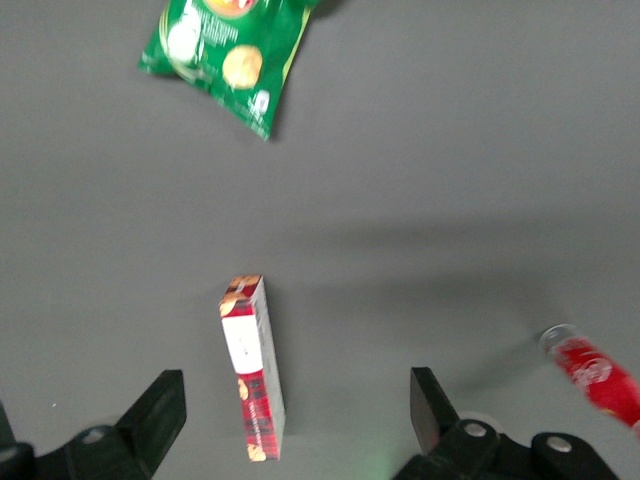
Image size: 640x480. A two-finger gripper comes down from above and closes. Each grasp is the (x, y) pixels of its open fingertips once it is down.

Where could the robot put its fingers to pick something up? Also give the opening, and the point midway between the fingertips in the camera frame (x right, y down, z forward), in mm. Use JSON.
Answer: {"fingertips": [[232, 372], [281, 370]], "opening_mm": 67, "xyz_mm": [-88, 168, 516]}

